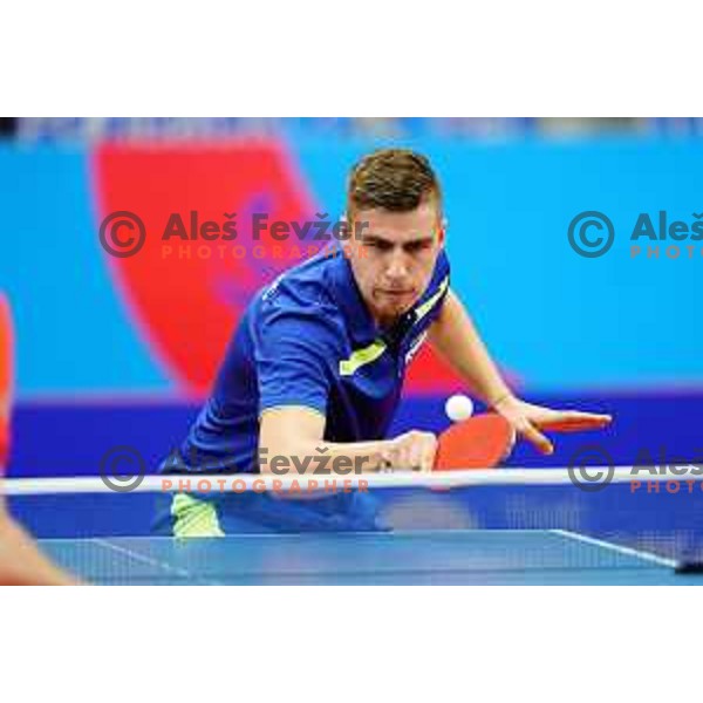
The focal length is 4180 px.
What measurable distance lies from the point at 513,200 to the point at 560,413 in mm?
696

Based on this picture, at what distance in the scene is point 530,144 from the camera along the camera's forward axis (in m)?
13.1

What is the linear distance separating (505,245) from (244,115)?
3.15ft

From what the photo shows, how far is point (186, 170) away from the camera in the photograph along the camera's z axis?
1301cm

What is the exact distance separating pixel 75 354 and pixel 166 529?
726 mm

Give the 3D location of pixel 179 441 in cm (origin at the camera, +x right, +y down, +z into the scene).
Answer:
(-54, 28, 1320)

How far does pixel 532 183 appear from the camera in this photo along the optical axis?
13156 mm

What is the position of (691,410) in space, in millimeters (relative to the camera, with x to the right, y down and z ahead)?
(1086, 189, 13328)

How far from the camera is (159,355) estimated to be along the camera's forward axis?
43.1 ft

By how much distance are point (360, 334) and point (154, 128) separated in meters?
0.91

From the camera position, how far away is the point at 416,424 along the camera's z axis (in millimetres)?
13234

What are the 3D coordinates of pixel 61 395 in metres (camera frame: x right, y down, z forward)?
(-0.90, 0.14, 13.00)

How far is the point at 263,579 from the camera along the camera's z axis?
504 inches

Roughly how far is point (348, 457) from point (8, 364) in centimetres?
110

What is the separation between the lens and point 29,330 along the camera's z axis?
12961 mm

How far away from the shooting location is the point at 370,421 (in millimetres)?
13102

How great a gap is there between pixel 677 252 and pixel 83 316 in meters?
1.90

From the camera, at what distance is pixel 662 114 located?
1312cm
